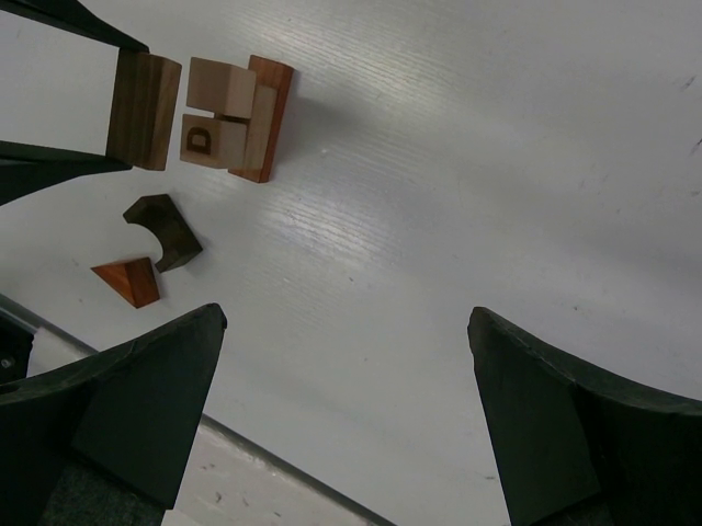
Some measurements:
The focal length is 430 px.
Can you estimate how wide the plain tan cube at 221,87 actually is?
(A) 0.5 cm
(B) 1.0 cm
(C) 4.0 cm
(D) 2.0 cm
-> (C)
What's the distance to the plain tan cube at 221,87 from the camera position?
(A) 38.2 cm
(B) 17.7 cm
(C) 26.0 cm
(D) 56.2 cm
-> (C)
